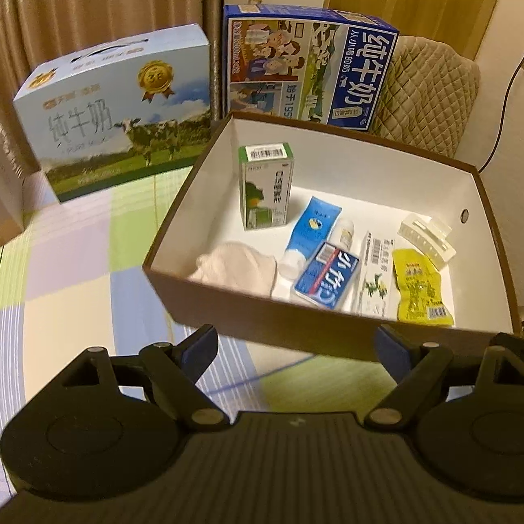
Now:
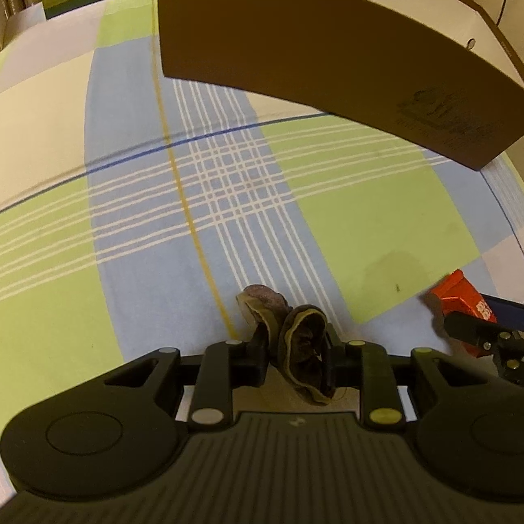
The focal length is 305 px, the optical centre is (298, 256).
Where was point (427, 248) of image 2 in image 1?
hidden
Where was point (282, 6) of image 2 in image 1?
[258, 311]
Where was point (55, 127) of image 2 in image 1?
hidden
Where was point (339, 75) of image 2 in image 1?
[320, 342]
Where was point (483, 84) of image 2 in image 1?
[450, 339]
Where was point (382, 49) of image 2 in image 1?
[352, 333]
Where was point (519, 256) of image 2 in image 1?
hidden
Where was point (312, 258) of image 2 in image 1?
hidden
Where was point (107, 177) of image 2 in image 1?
hidden
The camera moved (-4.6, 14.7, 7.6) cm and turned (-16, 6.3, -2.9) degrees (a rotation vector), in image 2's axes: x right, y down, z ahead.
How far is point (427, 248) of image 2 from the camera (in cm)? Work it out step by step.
Same point in image 1: hidden, so can't triangulate
Depth ≈ 23.4 cm
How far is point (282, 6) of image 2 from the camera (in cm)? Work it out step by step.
Same point in image 1: (258, 311)
Lens distortion: too large to triangulate
Depth ≈ 15.7 cm
